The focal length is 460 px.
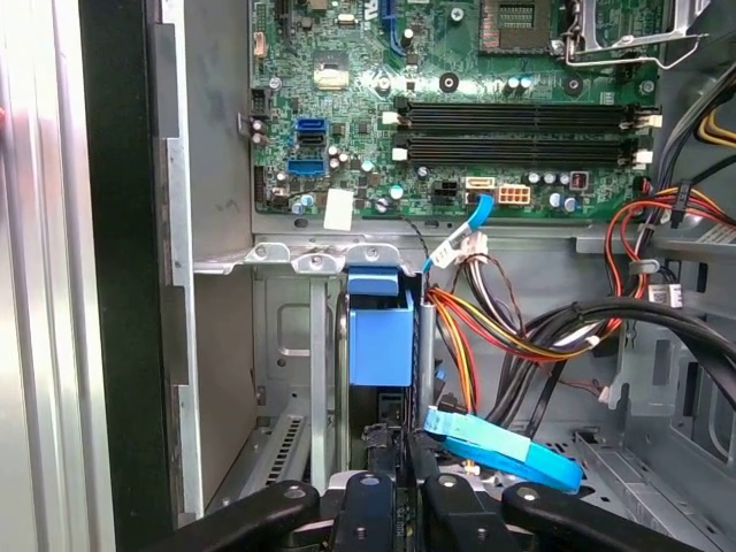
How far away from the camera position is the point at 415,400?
165 millimetres

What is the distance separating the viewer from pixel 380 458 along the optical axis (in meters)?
0.148

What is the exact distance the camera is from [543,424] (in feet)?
1.036

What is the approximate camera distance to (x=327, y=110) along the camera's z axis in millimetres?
279

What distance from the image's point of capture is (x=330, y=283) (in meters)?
0.160

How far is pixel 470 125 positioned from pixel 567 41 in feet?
0.243

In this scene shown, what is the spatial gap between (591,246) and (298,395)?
219 millimetres

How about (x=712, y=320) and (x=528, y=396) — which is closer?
(x=712, y=320)

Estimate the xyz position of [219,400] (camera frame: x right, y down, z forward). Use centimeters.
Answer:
(-7.6, 6.1, 23.1)

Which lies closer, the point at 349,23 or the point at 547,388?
the point at 349,23

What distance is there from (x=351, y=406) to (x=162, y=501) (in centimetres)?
6.7

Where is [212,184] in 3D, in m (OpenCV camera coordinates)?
(-0.076, -0.048, 0.223)

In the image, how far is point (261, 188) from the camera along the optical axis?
28.4 cm

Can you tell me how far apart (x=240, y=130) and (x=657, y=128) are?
0.845 feet

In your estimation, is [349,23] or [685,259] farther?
[349,23]

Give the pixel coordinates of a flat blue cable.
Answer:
(500, 452)

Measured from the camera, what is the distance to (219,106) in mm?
231

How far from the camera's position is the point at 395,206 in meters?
0.285
